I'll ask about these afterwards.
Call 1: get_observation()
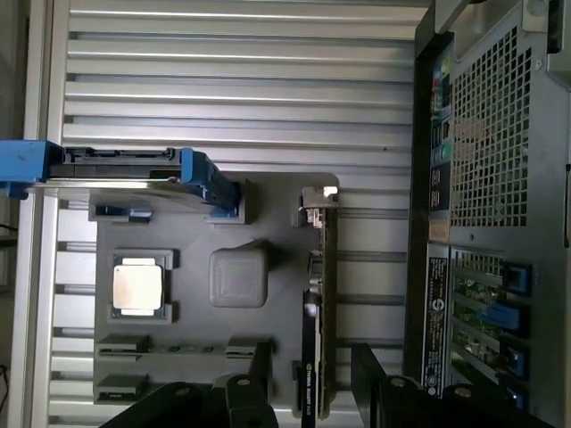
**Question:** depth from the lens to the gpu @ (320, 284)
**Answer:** About 24.0 cm.

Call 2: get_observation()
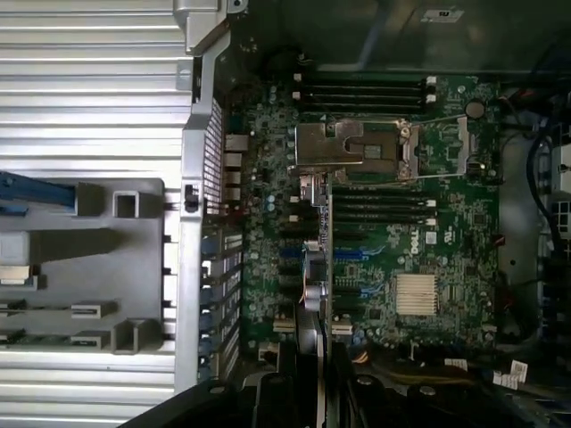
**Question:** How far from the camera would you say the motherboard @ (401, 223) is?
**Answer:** About 39.2 cm.

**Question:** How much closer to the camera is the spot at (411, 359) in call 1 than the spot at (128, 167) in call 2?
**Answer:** 12.7 cm.

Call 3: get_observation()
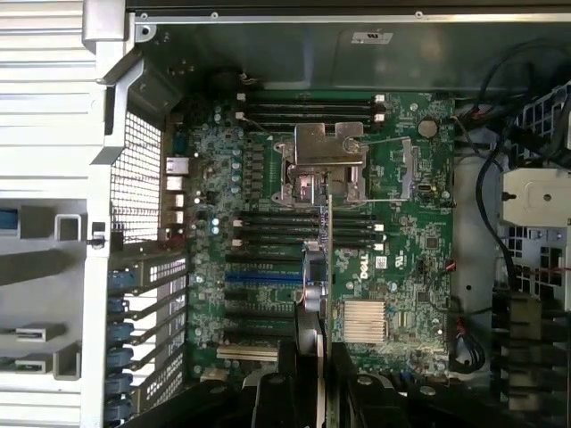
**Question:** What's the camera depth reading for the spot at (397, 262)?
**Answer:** About 37.9 cm.

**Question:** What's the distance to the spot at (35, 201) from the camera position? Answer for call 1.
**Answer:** About 32.4 cm.

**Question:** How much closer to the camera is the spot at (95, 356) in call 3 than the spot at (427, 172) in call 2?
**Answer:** 15.4 cm.

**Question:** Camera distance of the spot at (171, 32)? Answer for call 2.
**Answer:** About 42.8 cm.

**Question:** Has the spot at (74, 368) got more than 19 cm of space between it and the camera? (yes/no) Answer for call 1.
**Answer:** Yes.

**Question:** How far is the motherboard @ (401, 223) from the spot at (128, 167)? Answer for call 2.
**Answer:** About 33.0 cm.

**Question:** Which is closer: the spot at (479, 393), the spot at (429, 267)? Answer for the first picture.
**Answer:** The spot at (479, 393).

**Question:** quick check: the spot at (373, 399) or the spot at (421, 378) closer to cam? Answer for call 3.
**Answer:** The spot at (373, 399).

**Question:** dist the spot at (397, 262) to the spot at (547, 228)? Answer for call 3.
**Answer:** About 13.9 cm.

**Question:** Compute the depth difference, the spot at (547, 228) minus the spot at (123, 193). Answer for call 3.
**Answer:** About 4.6 cm.

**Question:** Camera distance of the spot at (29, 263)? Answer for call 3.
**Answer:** About 37.0 cm.

